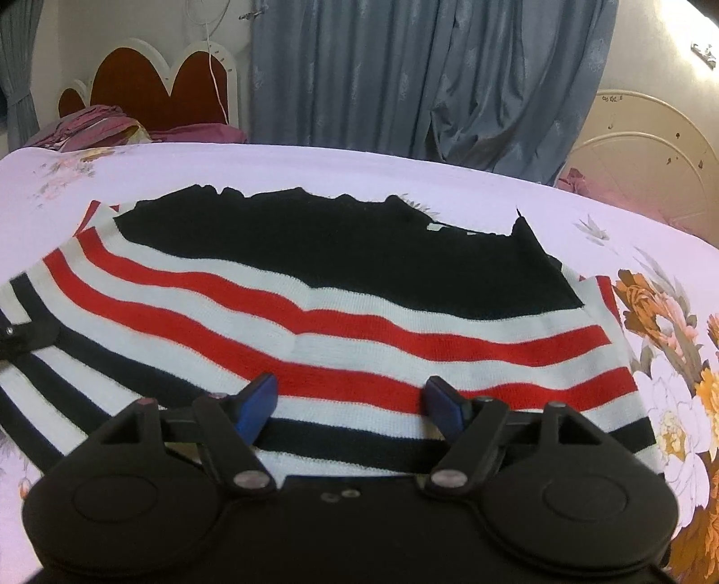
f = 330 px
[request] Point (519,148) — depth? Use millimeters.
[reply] 1138 millimetres
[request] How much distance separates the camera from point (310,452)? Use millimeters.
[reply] 124 millimetres
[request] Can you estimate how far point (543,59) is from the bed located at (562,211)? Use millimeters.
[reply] 1038 millimetres
